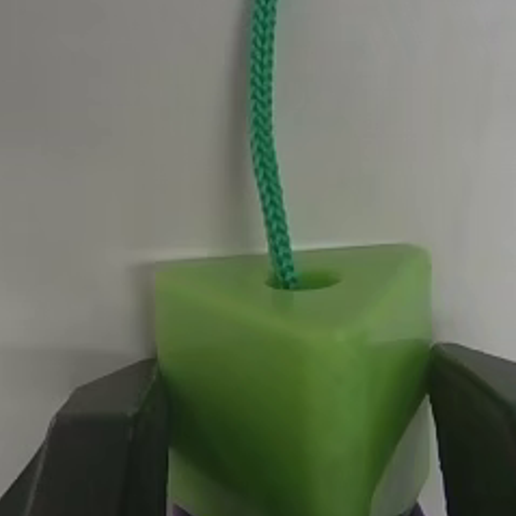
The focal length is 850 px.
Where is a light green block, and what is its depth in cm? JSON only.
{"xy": [299, 387], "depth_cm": 8.0}
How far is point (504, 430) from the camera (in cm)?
7.4
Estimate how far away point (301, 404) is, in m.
0.080
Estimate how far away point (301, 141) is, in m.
0.097
